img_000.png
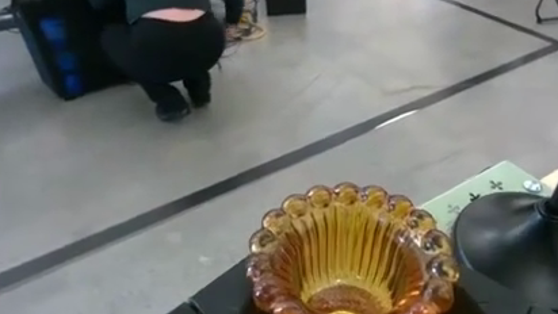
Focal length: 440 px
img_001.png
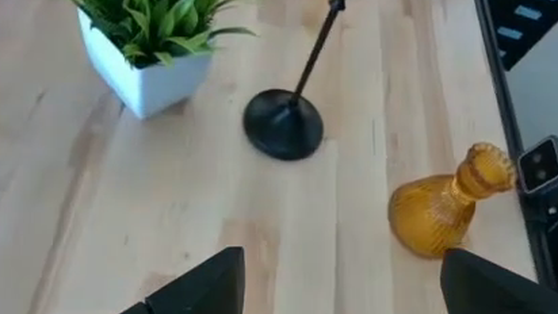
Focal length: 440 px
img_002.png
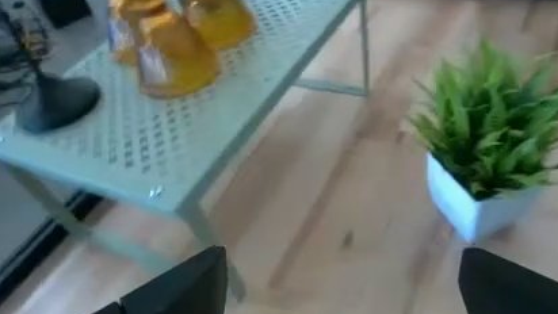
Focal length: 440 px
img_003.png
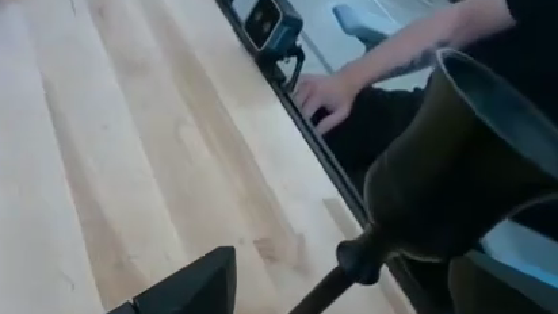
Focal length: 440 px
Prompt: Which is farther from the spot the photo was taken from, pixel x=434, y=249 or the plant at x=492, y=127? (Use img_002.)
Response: Pixel x=434, y=249.

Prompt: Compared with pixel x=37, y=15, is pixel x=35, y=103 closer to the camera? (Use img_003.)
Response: Yep.

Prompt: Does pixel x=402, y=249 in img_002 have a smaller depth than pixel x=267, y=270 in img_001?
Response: Nope.

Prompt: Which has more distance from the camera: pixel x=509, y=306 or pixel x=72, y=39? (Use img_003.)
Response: Pixel x=72, y=39.

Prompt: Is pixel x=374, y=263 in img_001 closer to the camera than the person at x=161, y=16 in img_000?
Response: Yep.

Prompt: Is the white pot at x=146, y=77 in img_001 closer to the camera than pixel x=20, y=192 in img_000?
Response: Yep.

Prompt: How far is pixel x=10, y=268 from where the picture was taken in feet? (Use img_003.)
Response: About 0.6 feet.

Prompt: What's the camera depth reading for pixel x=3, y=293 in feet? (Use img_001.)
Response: About 0.9 feet.

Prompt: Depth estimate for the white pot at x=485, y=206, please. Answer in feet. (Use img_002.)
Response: About 1.0 feet.

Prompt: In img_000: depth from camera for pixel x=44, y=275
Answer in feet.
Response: About 4.6 feet.

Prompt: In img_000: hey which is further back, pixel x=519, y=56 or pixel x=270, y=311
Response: Pixel x=519, y=56.

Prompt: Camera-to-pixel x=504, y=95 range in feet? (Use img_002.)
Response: About 0.9 feet.

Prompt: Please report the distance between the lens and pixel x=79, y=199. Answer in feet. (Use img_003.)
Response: About 0.7 feet.

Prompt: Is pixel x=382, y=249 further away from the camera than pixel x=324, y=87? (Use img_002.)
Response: Nope.

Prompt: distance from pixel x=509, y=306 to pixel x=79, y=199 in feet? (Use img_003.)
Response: About 0.6 feet.

